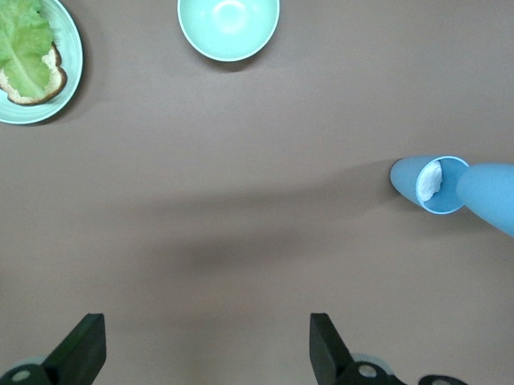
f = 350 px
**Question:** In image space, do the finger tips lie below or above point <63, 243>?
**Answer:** The finger tips appear below point <63, 243> in the photo.

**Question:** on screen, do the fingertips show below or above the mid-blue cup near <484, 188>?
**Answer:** In the 2D image, the fingertips are below the mid-blue cup near <484, 188>.

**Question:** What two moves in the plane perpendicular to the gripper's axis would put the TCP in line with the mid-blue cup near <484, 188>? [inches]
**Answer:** It's 12.2 inches to the right and 1.7 inches up.

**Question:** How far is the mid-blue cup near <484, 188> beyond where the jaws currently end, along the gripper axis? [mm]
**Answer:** That'd be 246 millimetres.

